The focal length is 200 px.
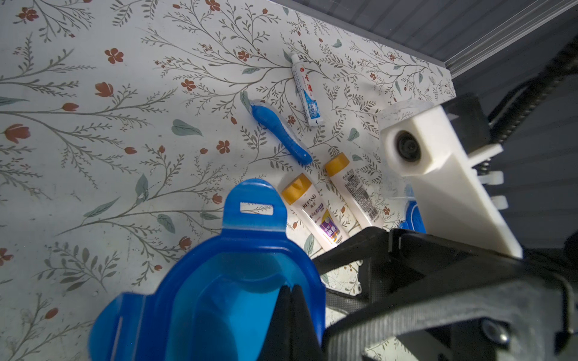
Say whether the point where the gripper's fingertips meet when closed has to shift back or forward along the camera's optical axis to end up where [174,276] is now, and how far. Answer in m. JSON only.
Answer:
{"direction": "back", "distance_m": 0.017}

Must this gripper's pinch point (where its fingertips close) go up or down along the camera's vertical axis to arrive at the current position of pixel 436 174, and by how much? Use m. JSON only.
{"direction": "up", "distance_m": 0.053}

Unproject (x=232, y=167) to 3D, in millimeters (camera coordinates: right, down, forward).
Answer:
(-67, -15, 245)

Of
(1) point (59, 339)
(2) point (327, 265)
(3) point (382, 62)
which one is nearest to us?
(2) point (327, 265)

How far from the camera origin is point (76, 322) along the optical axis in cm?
16.6

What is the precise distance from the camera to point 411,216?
35.3cm

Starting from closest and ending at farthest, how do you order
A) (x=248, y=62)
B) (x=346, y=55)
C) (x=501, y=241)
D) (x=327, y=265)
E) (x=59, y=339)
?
(x=501, y=241), (x=327, y=265), (x=59, y=339), (x=248, y=62), (x=346, y=55)

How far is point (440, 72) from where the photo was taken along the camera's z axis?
51.9 centimetres

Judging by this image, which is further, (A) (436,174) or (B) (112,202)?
(B) (112,202)

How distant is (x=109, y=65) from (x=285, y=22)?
0.253m

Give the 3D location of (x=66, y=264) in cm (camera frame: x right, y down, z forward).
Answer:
(-18.7, 6.6, 17.1)

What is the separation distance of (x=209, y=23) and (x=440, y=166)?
1.031 ft

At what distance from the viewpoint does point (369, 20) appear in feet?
1.410

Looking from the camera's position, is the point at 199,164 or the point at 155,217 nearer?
the point at 155,217

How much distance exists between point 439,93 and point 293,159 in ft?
1.493

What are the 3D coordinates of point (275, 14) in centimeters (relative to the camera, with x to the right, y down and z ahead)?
(-2.0, -24.8, 32.3)

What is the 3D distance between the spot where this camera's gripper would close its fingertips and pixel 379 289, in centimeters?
7.1

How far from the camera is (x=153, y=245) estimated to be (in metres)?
0.198

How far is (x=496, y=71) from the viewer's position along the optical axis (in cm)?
50.5

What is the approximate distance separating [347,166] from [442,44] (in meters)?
0.491

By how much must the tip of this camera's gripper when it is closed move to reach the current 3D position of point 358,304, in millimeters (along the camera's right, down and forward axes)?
(47, 27, 39)

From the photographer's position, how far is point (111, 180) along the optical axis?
19.4cm

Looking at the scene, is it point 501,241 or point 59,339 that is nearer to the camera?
point 501,241

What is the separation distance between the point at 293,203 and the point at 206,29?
0.243 meters

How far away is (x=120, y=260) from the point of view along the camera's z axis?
186mm

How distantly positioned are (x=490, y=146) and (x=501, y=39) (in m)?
0.643

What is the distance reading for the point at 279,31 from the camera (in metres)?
0.319
